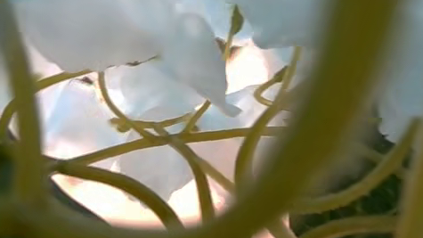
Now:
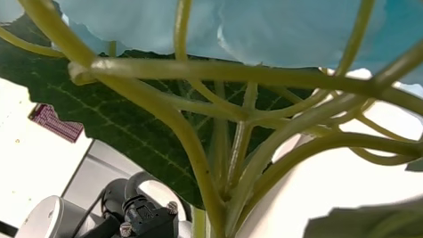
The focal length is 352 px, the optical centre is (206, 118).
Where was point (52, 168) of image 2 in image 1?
out of view
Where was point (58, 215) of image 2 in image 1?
out of view
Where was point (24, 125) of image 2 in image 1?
out of view
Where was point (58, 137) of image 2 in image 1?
out of view
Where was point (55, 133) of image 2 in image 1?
out of view
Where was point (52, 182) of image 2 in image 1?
out of view
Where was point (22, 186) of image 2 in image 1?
out of view
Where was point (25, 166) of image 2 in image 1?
out of view
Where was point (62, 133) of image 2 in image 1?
out of view
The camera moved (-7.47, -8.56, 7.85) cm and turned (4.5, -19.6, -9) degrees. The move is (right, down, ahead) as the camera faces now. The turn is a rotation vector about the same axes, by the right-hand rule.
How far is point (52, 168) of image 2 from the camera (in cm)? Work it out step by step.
In image 1: out of view, so can't triangulate
Depth ≈ 194.1 cm
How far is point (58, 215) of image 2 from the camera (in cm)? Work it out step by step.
In image 1: out of view, so can't triangulate
Depth ≈ 26.7 cm
